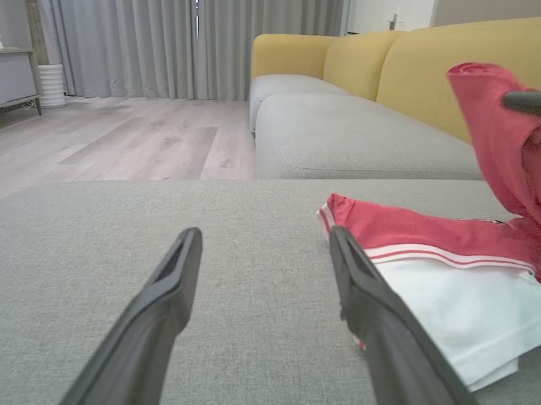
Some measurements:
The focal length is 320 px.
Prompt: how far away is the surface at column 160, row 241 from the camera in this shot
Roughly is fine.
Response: ~31 centimeters

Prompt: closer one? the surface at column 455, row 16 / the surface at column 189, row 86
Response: the surface at column 455, row 16

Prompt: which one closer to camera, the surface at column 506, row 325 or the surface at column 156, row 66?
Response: the surface at column 506, row 325

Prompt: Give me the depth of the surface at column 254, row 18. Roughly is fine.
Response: ~325 centimeters

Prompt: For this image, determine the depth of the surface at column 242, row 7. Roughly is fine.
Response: ~320 centimeters

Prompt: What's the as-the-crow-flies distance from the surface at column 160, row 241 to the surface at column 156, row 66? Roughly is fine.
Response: ~355 centimeters

